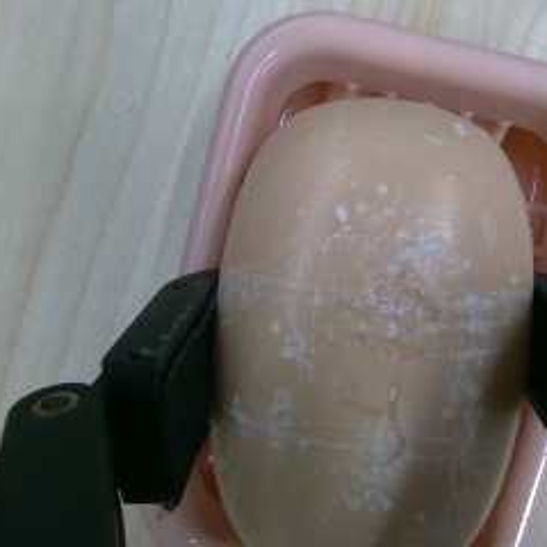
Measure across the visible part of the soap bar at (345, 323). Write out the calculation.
Real size: about 5.2 cm
Edges: (218, 317), (528, 332)
Size in the image = sqrt((528 - 218)^2 + (332 - 317)^2) = 310 px
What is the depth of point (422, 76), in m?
0.11
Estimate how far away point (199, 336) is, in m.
0.08
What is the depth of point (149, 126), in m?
0.13
